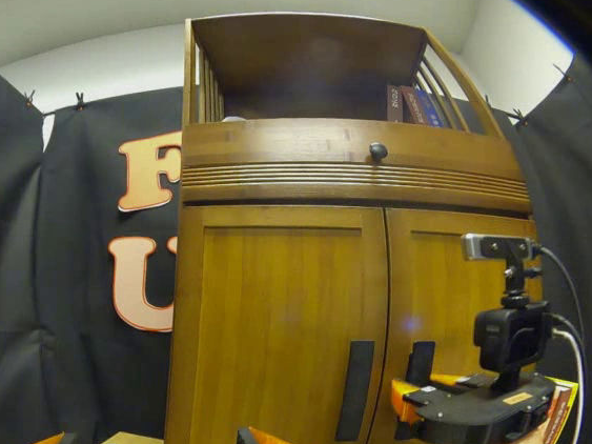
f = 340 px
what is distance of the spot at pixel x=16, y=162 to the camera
The spot at pixel x=16, y=162 sits about 35.2 inches away.

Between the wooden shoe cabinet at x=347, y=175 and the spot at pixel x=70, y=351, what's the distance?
Estimated: 42.5 inches.

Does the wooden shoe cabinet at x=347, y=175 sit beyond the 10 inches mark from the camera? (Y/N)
Y

